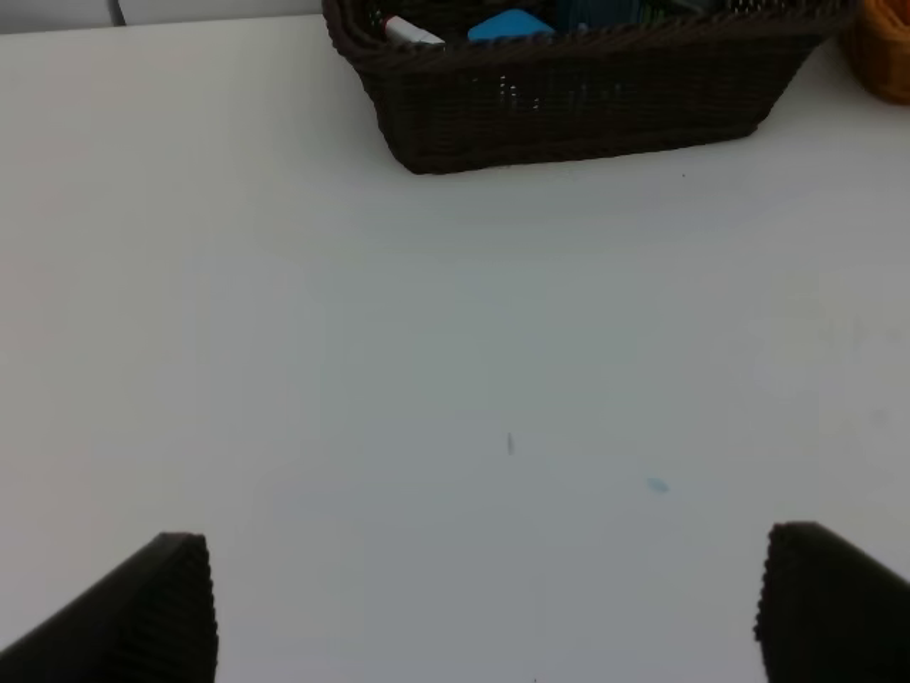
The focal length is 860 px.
Q: Say how far the tool tip is from the dark brown basket @ (462, 106).
A: 37 cm
